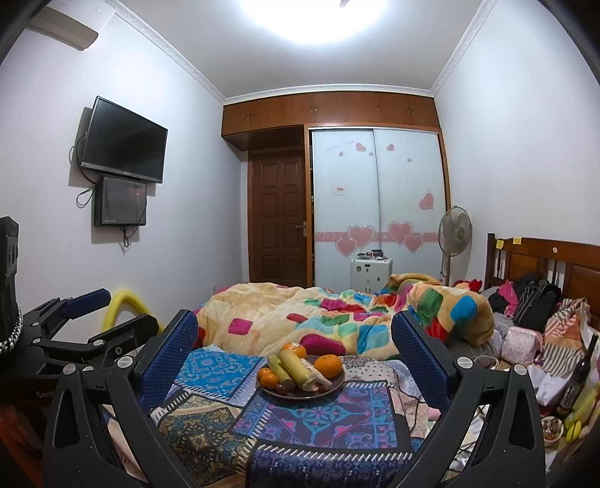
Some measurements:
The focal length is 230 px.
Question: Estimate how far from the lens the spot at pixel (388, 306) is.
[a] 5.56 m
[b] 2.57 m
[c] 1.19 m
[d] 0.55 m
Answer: c

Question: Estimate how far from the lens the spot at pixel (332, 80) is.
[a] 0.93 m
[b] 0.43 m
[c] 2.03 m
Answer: c

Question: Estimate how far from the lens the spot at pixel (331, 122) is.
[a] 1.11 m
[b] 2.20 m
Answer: b

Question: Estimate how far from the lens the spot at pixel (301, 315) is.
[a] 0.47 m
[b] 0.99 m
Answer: b

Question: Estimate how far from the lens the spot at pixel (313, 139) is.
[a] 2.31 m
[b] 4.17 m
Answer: a

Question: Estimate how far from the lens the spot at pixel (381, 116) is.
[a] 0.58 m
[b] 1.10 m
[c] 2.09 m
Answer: c

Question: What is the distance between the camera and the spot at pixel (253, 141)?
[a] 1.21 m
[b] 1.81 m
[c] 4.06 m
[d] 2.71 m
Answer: d

